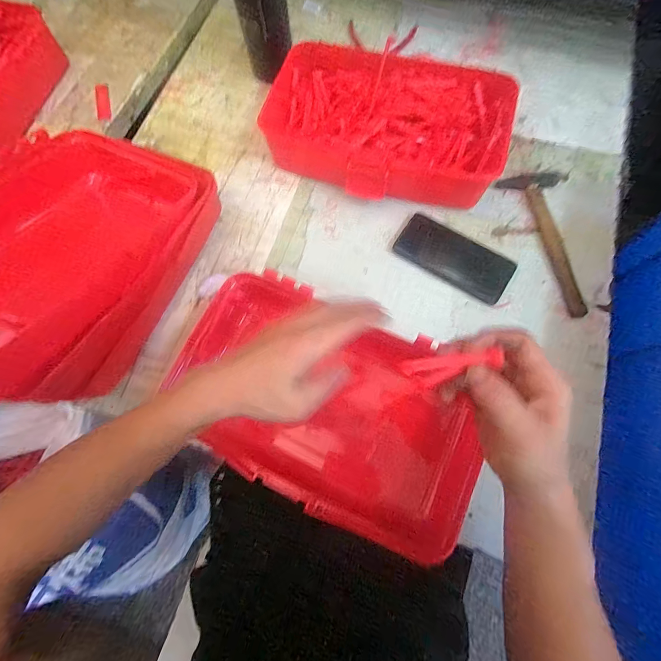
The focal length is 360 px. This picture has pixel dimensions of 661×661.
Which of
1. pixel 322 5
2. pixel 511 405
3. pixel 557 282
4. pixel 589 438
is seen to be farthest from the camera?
pixel 322 5

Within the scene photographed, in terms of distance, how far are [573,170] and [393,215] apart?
0.297 m

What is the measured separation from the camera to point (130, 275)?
40.1 cm

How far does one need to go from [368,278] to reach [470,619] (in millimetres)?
492

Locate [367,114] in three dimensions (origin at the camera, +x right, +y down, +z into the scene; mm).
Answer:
(55, -322, 517)

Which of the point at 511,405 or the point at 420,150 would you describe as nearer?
the point at 511,405

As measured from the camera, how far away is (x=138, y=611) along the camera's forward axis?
1029 mm

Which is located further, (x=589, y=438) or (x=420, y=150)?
(x=420, y=150)

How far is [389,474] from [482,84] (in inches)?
22.25

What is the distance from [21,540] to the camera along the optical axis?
26.5 centimetres

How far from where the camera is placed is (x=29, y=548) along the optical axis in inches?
10.52

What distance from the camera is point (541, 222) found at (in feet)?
1.731

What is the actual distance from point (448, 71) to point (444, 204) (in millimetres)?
204

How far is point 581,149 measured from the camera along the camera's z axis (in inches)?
22.13

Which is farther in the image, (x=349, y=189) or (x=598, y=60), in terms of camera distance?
(x=598, y=60)

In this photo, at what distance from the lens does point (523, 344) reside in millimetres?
252

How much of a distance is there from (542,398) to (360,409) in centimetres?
23.4

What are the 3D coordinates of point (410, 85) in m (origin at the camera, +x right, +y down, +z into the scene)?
(0.117, -0.359, 0.506)

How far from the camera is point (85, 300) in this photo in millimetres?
363

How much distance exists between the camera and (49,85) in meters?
0.615

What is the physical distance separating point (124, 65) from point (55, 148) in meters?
0.317

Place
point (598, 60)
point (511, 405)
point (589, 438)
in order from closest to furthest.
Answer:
1. point (511, 405)
2. point (589, 438)
3. point (598, 60)

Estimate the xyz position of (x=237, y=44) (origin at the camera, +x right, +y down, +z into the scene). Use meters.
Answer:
(-0.179, -0.553, 0.665)
